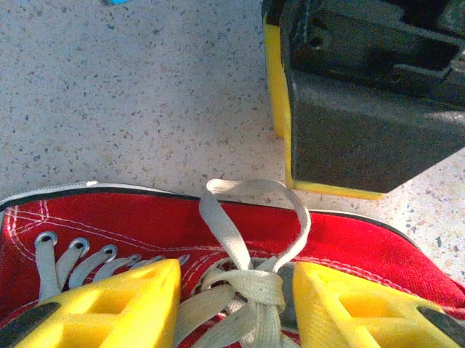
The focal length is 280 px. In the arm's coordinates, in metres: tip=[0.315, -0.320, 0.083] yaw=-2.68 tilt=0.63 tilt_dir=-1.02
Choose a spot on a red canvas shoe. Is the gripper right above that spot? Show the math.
Red canvas shoe: pixel (70, 235)
Going straight down, the gripper lands at: (236, 277)
Gap right in the image ≈ -0.082 m
Gap up in the image ≈ 0.010 m
Image right, in the arm's axes = (cos(yaw), sin(yaw)) = (cos(-2.68), sin(-2.68)) = (-0.895, -0.445)
Image up, in the arm's axes = (-sin(yaw), cos(yaw)) = (0.445, -0.895)
Move = gap right × image right + gap up × image up = -0.082 × (-0.895, -0.445) + 0.010 × (0.445, -0.895) = (0.078, 0.028) m
Target = tip + move = (0.315, -0.320) + (0.078, 0.028) = (0.393, -0.292) m
Distance to move = √(0.078² + 0.028²) = 0.083 m
Lined up (within 0.02 m)? 0.083 ≥ 0.02, so no
